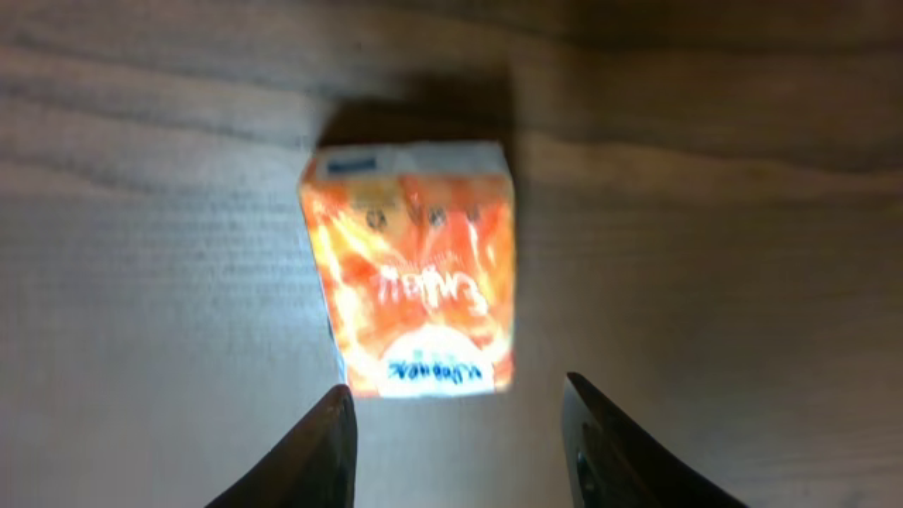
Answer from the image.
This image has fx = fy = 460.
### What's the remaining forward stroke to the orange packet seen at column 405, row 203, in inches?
1.2

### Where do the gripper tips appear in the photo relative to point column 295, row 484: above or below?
above

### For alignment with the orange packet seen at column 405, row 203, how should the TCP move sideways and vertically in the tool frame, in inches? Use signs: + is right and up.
(-0.4, 1.4)

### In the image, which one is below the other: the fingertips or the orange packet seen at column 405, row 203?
the fingertips

